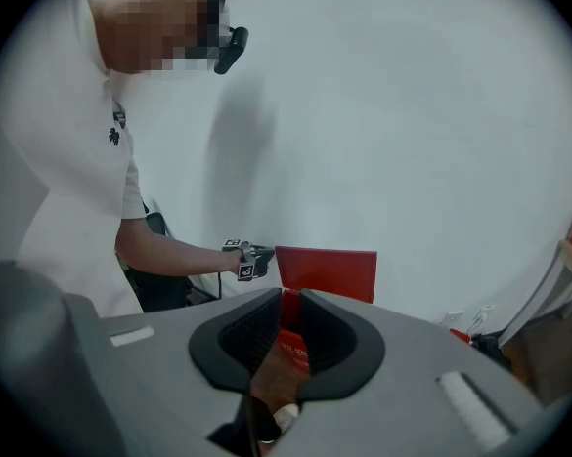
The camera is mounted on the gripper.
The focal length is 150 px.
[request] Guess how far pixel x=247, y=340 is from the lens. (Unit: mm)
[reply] Estimated at 73 mm.
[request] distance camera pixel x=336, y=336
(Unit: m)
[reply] I'd estimate 0.068 m.
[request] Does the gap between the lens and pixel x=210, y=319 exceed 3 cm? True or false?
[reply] true
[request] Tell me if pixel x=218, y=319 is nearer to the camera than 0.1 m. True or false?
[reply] true
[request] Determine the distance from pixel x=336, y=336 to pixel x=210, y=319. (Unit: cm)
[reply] Estimated: 6.6 cm.
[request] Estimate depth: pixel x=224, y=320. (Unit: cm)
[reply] 6.4 cm.
